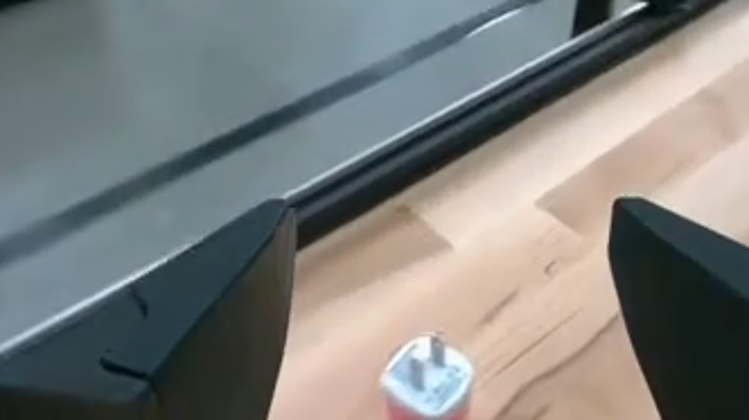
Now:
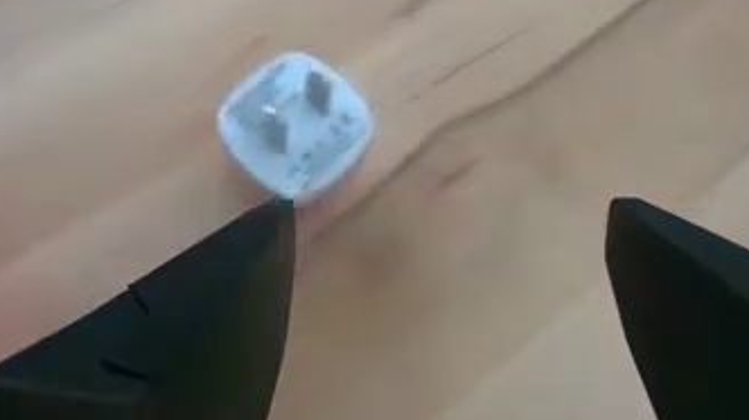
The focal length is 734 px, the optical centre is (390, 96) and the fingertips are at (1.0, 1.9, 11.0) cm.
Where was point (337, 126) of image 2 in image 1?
[451, 373]
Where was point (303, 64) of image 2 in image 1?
[427, 340]
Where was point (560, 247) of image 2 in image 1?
out of view
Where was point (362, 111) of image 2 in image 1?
[465, 365]
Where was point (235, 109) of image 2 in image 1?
[391, 371]
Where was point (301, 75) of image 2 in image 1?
[427, 345]
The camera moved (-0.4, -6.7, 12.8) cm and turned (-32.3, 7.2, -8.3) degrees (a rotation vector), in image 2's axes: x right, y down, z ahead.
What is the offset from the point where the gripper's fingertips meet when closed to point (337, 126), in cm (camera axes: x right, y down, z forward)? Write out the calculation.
In image 1: (451, 373)
Lens distortion: small
Corrected for the turn = (451, 373) rotated by (32.3, -7.2, 8.3) degrees = (347, -55)
Shift in y = -55 - 126 = -181 px
Pixels from centre = -55 - 96 = -151 px
Depth = (focal length * move down - pixels from centre * move ahead) / shift = (734 * (-6.7) - (-151) * 12.8) / (-181) = (-4917.8 - (-1932.8)) / (-181) = -2985 / (-181) = 16.5 cm
Right of the camera = (x - centre x) * depth / focal length = (337 - 390) * 16.5 / 734 = -1.2 cm
Down from the camera = (y - centre y) * depth / focal length = (126 - 96) * 16.5 / 734 = 0.7 cm
From the fingertips = (right, down, depth) - fingertips = (-1.2, 0.7, 16.5) - (1.0, 1.9, 11.0) = (-2.2, -1.2, 5.5) cm
Between the fingers? no
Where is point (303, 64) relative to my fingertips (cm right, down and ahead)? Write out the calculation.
In image 1: (427, 340)
Lens distortion: small
Corrected for the turn = (427, 340) rotated by (32.3, -7.2, 8.3) degrees = (328, -89)
Shift in y = -89 - 64 = -153 px
Pixels from centre = -89 - 96 = -185 px
Depth = (focal length * move down - pixels from centre * move ahead) / shift = (734 * (-6.7) - (-185) * 12.8) / (-153) = (-4917.8 - (-2368)) / (-153) = -2549.8 / (-153) = 16.7 cm
Right of the camera = (x - centre x) * depth / focal length = (303 - 390) * 16.7 / 734 = -2.0 cm
Down from the camera = (y - centre y) * depth / focal length = (64 - 96) * 16.7 / 734 = -0.7 cm
From the fingertips = (right, down, depth) - fingertips = (-2.0, -0.7, 16.7) - (1.0, 1.9, 11.0) = (-3.0, -2.6, 5.7) cm
Between the fingers? no
